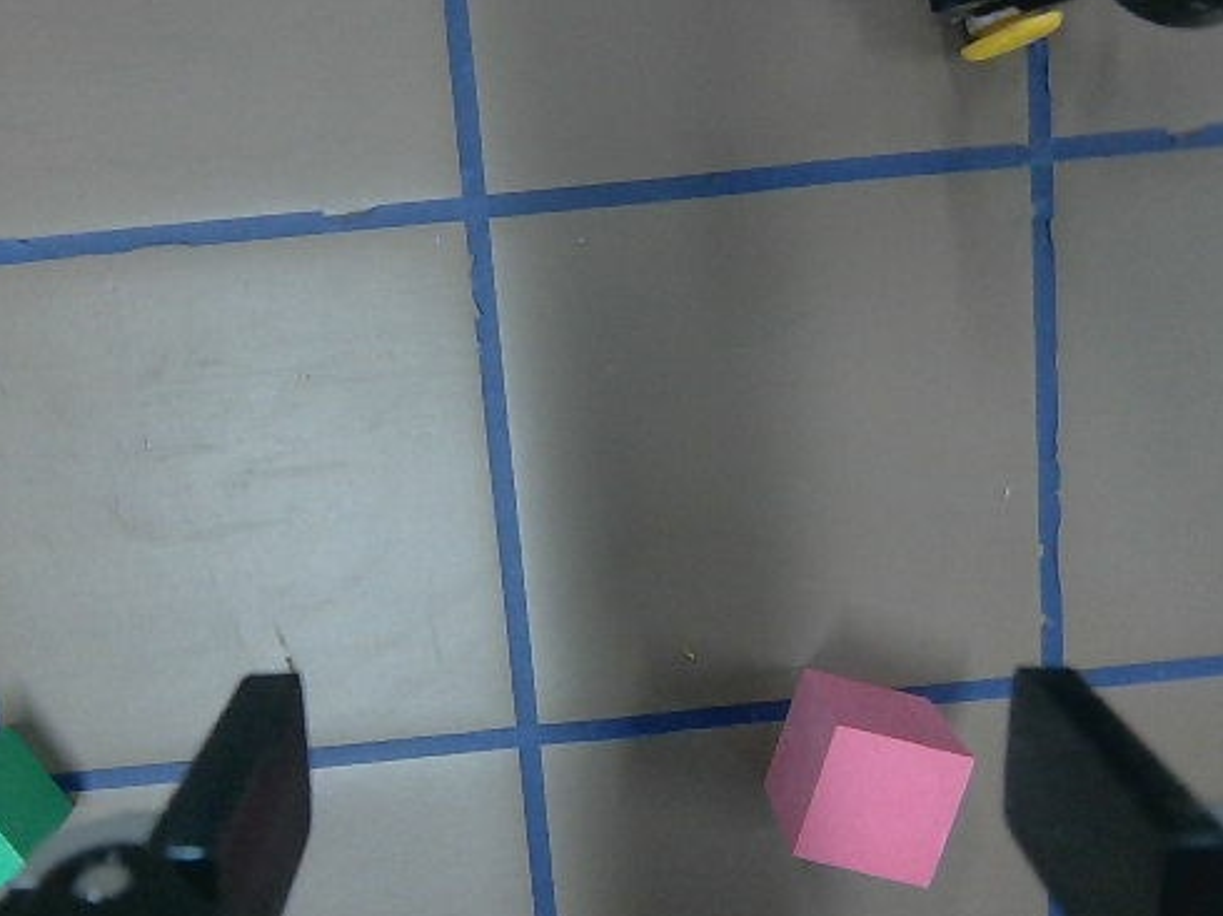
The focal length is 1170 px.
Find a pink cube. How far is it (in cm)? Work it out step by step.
Pixel: (869, 769)
Endpoints: (776, 749), (956, 809)
Apparent size = √((956 − 776)² + (809 − 749)²) = 190 px
True size ≈ 7.9 cm
Depth = focal length × true size ÷ apparent size = 1170 × 7.9 ÷ 190 = 48.6 cm
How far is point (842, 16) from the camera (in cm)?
48.1
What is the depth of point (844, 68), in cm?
48.5
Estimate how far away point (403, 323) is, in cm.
49.7
